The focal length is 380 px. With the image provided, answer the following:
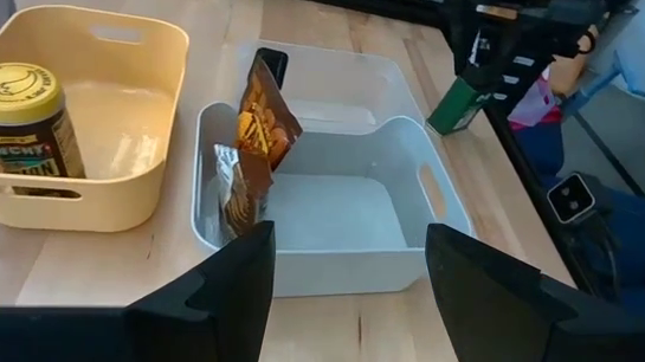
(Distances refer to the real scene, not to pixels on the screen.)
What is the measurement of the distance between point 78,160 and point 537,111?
1176 mm

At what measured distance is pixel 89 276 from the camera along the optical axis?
26.7cm

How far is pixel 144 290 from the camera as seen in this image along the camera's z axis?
0.892 feet

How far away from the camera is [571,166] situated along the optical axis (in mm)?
2071

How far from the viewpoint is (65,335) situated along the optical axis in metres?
0.034

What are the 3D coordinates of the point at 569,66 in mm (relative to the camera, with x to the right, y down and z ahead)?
(736, -341, 1159)

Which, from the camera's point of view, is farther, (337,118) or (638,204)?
(638,204)

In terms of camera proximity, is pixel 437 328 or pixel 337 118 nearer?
pixel 437 328

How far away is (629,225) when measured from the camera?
0.711 metres

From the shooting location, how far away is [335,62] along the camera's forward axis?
0.441m

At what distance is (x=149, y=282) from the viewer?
0.908 ft

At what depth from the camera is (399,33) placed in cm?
65.6

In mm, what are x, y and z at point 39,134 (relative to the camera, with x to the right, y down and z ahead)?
(-176, -29, 228)

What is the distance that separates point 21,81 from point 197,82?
0.229 metres

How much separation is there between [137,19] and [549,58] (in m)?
0.754

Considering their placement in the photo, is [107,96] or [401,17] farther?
[401,17]

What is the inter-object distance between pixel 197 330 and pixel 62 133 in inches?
9.73

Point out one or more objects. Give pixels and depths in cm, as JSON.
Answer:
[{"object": "brown packet", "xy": [259, 135], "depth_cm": 27.6}, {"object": "yellow-lidded jar", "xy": [25, 123], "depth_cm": 21.7}, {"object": "box", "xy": [459, 102], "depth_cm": 45.4}]
